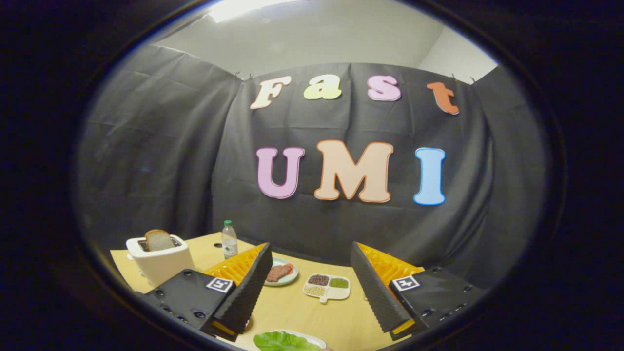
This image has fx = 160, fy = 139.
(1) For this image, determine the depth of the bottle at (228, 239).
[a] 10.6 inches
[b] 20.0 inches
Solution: b
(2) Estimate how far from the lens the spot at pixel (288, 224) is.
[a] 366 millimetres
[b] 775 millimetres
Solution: b
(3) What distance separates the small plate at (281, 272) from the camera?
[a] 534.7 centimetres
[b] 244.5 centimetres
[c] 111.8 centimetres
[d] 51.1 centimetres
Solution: d
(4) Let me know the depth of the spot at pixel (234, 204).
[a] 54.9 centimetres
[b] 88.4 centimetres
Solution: b
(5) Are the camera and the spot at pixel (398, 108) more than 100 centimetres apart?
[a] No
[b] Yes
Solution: a
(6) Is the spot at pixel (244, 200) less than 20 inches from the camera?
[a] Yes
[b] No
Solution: b
